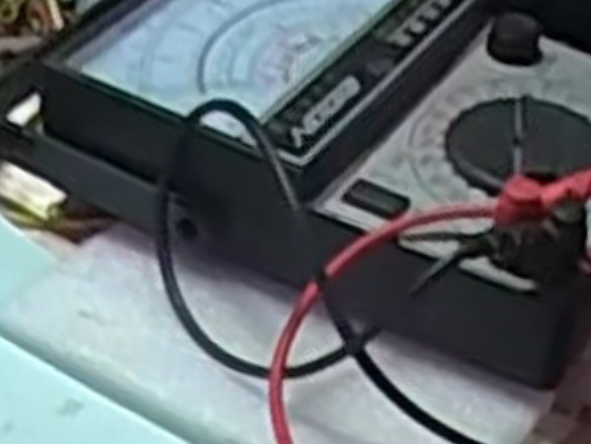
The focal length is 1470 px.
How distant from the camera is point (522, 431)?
0.375 metres

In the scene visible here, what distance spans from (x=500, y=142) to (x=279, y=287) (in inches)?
2.82

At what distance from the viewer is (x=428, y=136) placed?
403mm

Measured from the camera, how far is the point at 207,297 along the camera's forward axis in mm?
396

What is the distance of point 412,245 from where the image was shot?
1.222 feet

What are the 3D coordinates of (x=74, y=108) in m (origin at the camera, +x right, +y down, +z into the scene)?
(-0.060, -0.031, 0.405)

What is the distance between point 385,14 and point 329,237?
8.8 centimetres

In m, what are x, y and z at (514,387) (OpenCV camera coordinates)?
(0.056, 0.043, 0.377)

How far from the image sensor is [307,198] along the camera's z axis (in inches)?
14.95

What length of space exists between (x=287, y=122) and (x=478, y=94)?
2.48 inches

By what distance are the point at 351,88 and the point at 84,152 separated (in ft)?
0.248

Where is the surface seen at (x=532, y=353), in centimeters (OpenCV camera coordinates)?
(6.0, 3.3, 37.2)

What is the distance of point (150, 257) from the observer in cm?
40.9

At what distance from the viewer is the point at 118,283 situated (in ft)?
1.309

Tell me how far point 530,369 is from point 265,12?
0.135 meters

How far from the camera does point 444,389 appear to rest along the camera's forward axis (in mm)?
374

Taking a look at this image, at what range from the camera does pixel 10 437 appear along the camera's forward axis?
367mm

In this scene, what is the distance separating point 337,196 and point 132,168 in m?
0.060
